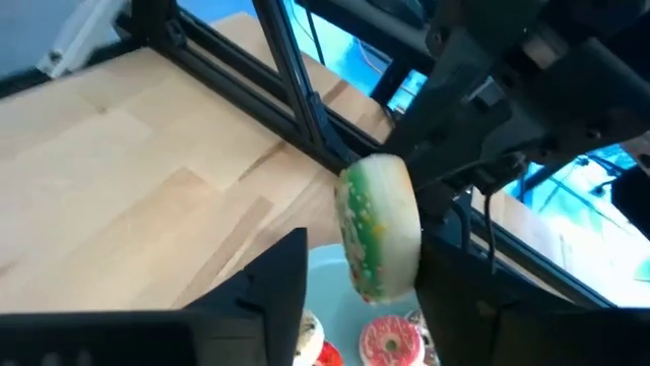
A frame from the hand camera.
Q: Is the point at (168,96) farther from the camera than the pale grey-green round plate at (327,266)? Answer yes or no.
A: Yes.
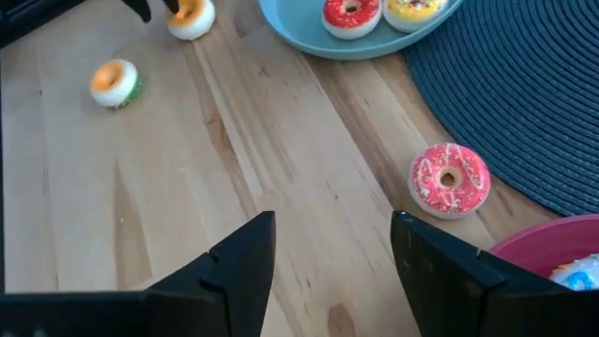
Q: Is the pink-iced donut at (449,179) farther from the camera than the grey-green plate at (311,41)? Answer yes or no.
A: No.
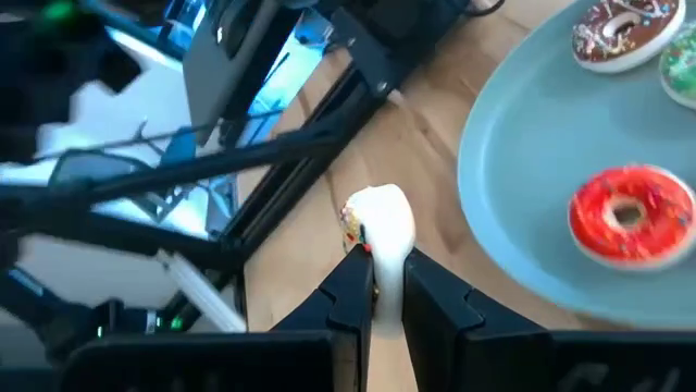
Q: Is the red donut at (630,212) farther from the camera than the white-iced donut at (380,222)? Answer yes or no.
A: Yes.
